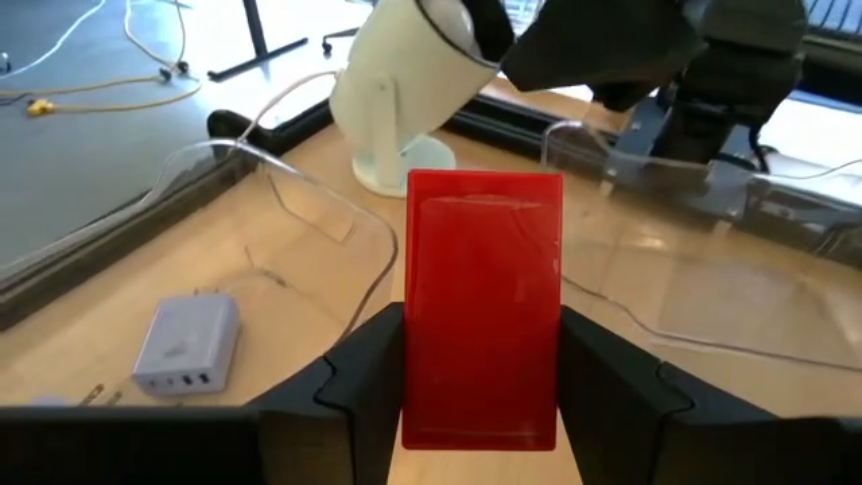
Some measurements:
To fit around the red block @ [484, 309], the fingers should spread 0.034 metres.
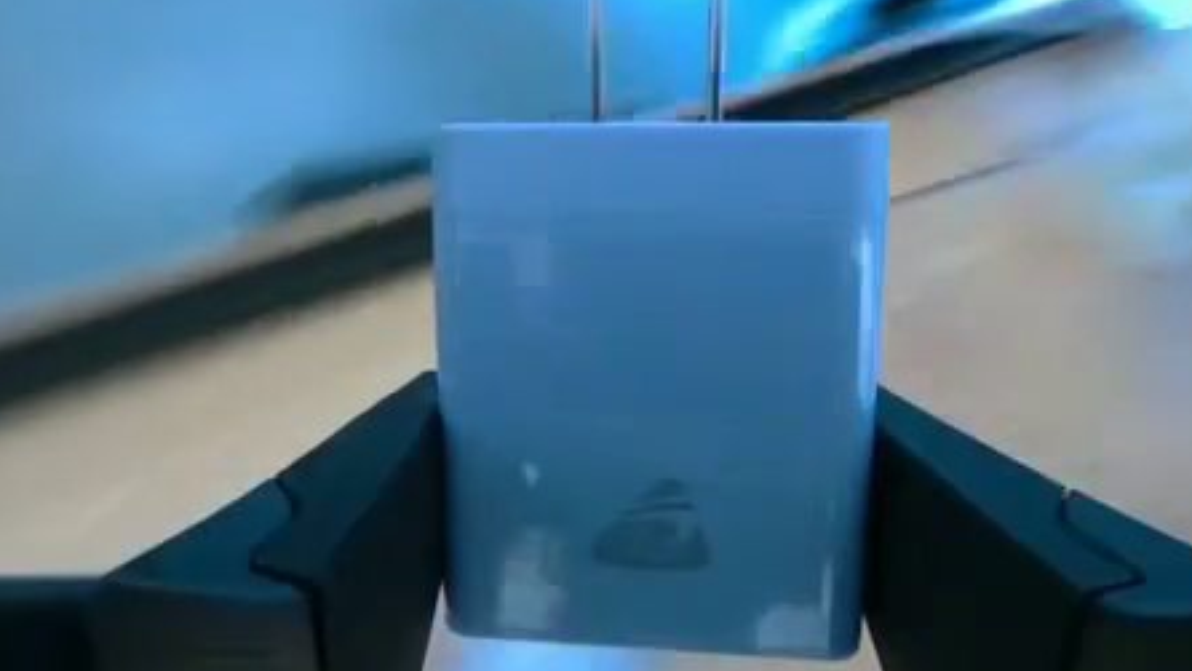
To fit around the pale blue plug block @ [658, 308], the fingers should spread 0.045 metres.
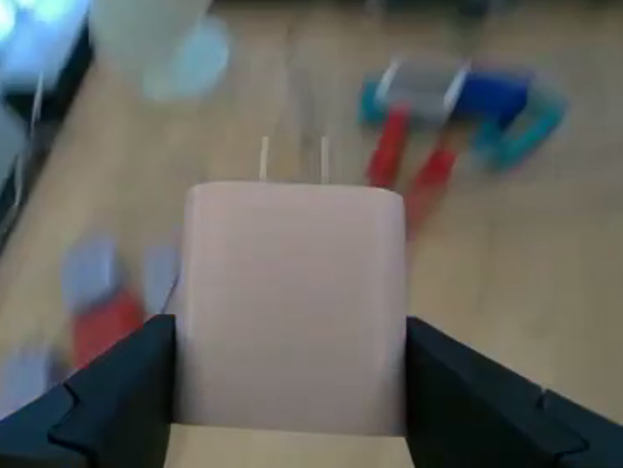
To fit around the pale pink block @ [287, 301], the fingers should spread 0.042 metres.
